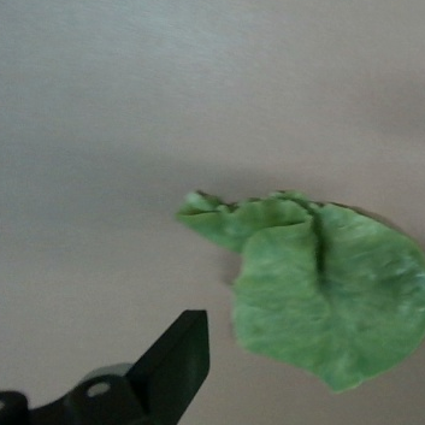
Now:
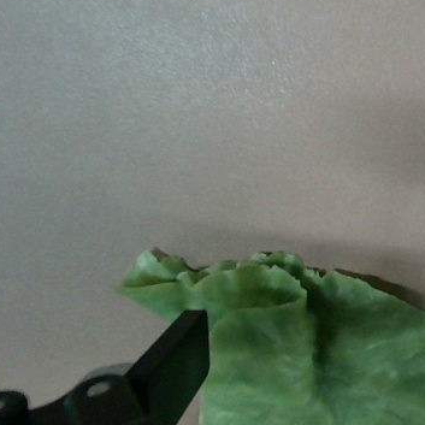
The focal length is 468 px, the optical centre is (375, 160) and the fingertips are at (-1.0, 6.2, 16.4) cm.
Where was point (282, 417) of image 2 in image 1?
[294, 307]
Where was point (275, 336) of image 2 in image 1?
[289, 248]
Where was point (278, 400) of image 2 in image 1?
[292, 293]
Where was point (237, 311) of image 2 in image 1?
[263, 230]
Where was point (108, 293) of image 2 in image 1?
[165, 220]
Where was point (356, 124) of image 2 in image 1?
[344, 97]
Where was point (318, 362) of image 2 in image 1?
[319, 268]
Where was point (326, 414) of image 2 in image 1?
[326, 304]
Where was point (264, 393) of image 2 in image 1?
[281, 289]
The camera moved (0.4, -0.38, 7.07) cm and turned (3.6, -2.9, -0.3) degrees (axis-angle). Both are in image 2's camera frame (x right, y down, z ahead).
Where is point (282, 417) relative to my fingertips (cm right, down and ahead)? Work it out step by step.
Same point in image 1: (294, 307)
Lens distortion: small
Without the rotation = (294, 307) rotated by (-3.6, 2.9, 0.3) degrees = (316, 338)
Shift in y = 338 - 417 = -79 px
Pixels from centre = 338 - 160 = 178 px
Depth = (focal length * move down - pixels from centre * move ahead) / shift = (468 * (-0.38) - 178 * 7.07) / (-79) = (-177.84 - 1258.46) / (-79) = -1436.3 / (-79) = 18.2 cm
Right of the camera = (x - centre x) * depth / focal length = (282 - 375) * 18.2 / 468 = -3.6 cm
Down from the camera = (y - centre y) * depth / focal length = (417 - 160) * 18.2 / 468 = 10.0 cm
From the fingertips = (right, down, depth) - fingertips = (-3.6, 10.0, 18.2) - (-1.0, 6.2, 16.4) = (-2.6, 3.8, 1.8) cm
Between the fingers? no
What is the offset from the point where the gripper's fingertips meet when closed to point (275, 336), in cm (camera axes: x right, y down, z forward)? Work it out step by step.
Same point in image 1: (289, 248)
Lens distortion: small
Without the rotation = (289, 248) rotated by (-3.6, 2.9, 0.3) degrees = (312, 278)
Shift in y = 278 - 336 = -58 px
Pixels from centre = 278 - 160 = 118 px
Depth = (focal length * move down - pixels from centre * move ahead) / shift = (468 * (-0.38) - 118 * 7.07) / (-58) = (-177.84 - 834.26) / (-58) = -1012.1 / (-58) = 17.4 cm
Right of the camera = (x - centre x) * depth / focal length = (275 - 375) * 17.4 / 468 = -3.7 cm
Down from the camera = (y - centre y) * depth / focal length = (336 - 160) * 17.4 / 468 = 6.5 cm
From the fingertips = (right, down, depth) - fingertips = (-3.7, 6.5, 17.4) - (-1.0, 6.2, 16.4) = (-2.7, 0.3, 1.0) cm
Between the fingers? maybe
